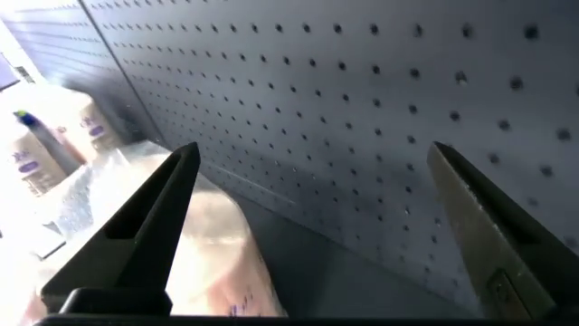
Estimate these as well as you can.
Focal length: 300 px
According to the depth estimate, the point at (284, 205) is 38 cm from the camera.
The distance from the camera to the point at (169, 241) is 10 cm.
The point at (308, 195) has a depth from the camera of 33 cm.
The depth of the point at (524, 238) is 8 cm.
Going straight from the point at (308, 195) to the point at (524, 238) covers 26 cm.
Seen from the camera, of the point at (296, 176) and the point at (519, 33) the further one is the point at (296, 176).
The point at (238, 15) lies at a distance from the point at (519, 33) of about 18 cm.
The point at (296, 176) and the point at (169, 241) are 23 cm apart.
